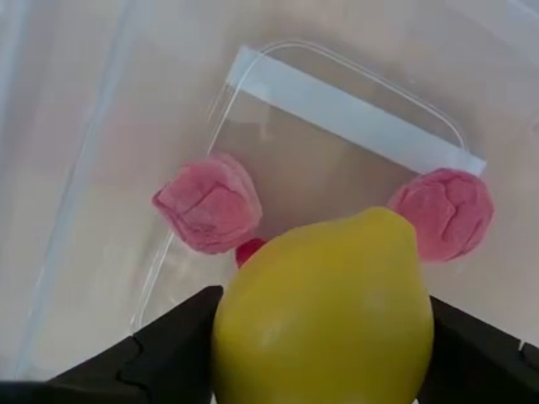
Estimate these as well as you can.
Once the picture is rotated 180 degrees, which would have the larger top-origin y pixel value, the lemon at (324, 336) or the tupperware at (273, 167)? the tupperware
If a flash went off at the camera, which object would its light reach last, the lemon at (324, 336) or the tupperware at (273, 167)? the tupperware
